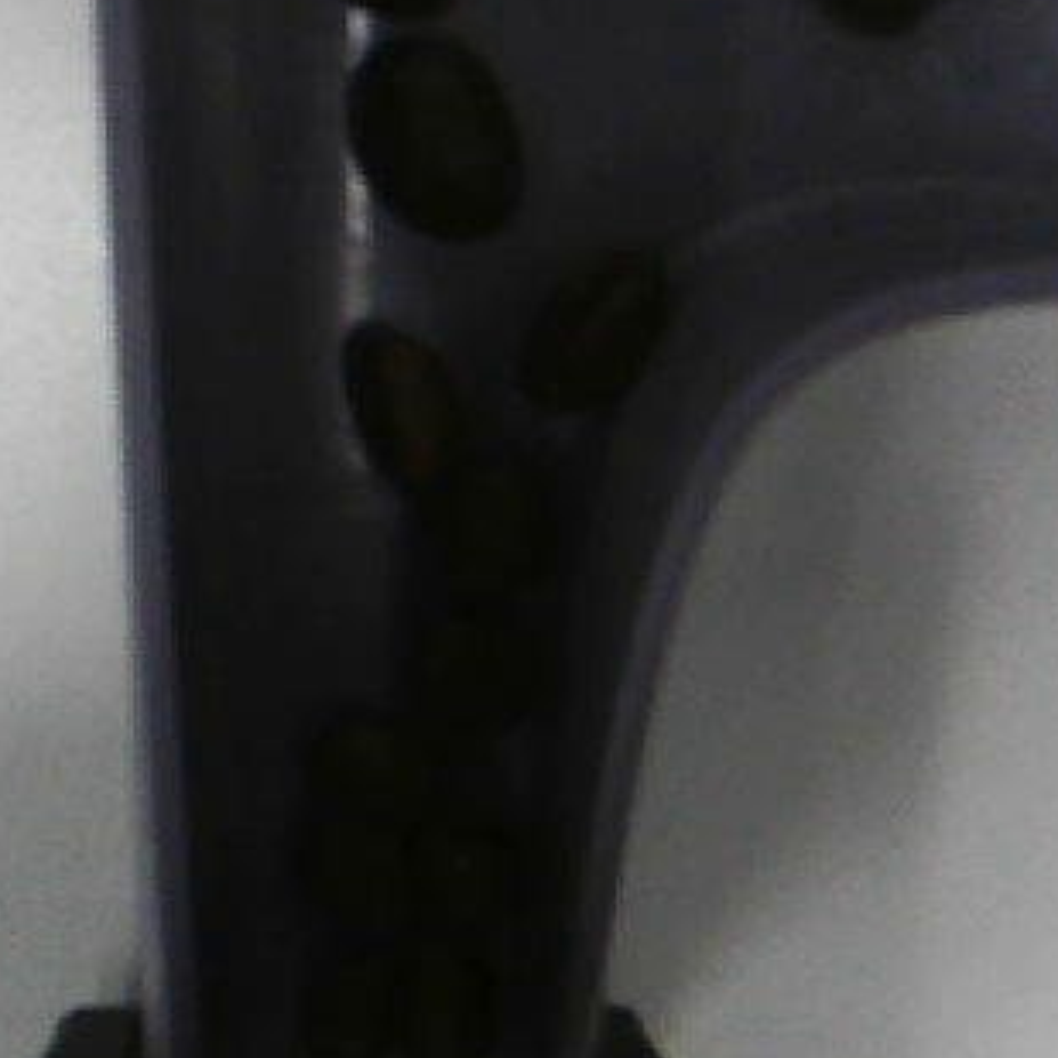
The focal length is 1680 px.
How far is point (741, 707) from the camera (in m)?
0.123
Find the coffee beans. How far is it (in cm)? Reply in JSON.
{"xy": [433, 135], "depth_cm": 10.6}
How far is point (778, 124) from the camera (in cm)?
11.1
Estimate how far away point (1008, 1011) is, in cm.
13.5
